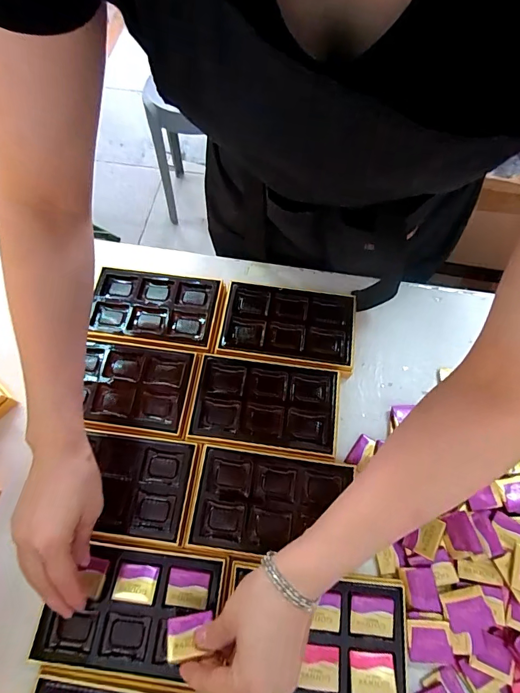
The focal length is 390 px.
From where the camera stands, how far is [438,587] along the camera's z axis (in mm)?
390

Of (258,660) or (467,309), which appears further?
(467,309)

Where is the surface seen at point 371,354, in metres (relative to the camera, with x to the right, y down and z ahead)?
(0.145, 0.011, 0.513)

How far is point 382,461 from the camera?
0.982 feet

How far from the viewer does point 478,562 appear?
15.19 inches

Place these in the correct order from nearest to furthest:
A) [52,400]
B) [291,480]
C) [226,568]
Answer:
[52,400] → [226,568] → [291,480]

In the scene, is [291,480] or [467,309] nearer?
[291,480]

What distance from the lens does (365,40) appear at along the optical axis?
0.655ft

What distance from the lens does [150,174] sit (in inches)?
61.07

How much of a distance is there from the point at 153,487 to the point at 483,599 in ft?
1.103

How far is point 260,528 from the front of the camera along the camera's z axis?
39.9cm

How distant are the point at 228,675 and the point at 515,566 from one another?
280mm

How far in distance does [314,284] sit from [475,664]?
0.445m

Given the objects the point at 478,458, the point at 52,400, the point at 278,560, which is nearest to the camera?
the point at 478,458

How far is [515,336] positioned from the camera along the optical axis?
237 millimetres

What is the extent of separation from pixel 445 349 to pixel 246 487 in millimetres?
312

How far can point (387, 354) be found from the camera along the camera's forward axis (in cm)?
51.3

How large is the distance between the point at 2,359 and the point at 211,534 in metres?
0.355

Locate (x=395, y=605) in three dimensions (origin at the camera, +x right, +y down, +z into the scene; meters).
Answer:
(0.126, 0.241, 0.366)

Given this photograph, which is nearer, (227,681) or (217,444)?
(227,681)

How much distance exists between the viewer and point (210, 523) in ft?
1.311

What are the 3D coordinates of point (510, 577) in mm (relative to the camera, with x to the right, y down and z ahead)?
(235, 216, 369)

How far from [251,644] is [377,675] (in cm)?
15.2
